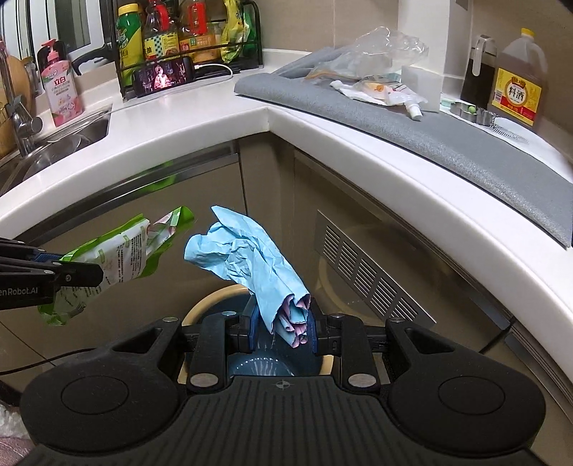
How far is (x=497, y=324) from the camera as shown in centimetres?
17.8

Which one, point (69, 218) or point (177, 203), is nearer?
point (69, 218)

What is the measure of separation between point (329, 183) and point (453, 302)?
0.209 m

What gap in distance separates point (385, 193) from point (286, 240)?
0.327 metres

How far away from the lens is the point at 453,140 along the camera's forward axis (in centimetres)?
25.1

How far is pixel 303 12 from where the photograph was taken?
459 millimetres

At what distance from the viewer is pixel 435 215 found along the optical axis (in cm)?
19.0

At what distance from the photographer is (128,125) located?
363mm

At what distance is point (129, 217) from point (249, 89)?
0.898 feet

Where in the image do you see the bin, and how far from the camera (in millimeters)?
[214, 299], 507 millimeters

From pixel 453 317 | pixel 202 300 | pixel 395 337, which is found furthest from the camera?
pixel 202 300

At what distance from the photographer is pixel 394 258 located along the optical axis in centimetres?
28.3

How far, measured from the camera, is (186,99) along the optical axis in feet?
1.446

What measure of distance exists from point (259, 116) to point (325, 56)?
0.243 m

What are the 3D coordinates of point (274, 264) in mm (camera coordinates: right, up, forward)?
(-5, -12, 136)

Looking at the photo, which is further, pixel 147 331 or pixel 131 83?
pixel 131 83

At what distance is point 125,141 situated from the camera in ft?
1.007

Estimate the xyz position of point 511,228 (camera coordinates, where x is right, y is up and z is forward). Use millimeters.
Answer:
(182, 9, 157)

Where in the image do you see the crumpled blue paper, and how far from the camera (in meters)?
(250, 258), 0.153 meters
